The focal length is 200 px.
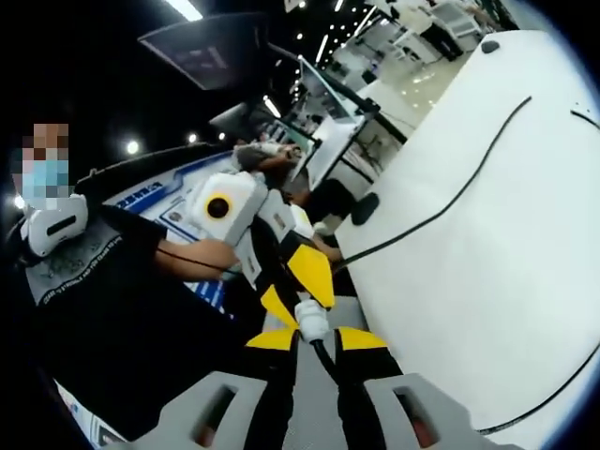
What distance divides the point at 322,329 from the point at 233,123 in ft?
4.283

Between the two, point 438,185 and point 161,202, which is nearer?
point 438,185

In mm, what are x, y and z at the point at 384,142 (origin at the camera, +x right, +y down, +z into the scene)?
(880, -1057, 2007)

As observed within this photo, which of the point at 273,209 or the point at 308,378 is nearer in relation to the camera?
the point at 273,209

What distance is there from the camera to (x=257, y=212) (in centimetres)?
18.3

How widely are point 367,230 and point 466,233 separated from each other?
10.10 inches

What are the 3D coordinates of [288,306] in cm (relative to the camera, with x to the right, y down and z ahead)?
(-1.6, 5.5, 14.3)

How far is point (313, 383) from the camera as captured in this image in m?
0.241

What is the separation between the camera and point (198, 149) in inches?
111.73

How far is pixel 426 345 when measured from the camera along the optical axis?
0.199 meters

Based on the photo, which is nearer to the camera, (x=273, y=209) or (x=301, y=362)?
(x=273, y=209)

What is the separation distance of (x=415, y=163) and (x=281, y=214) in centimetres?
41.3

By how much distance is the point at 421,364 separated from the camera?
186mm

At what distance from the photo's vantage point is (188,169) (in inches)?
95.28

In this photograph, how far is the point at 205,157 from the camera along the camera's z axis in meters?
2.983

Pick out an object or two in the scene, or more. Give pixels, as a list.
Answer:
- black cable (325,360)

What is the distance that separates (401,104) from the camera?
5.313 ft

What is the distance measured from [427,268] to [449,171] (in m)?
0.205
